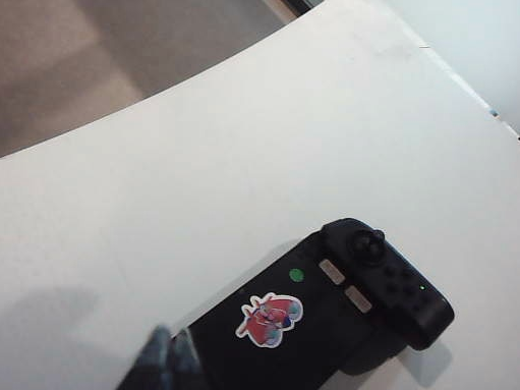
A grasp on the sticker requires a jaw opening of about 3.6 cm.
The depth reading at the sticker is 31.0 cm.
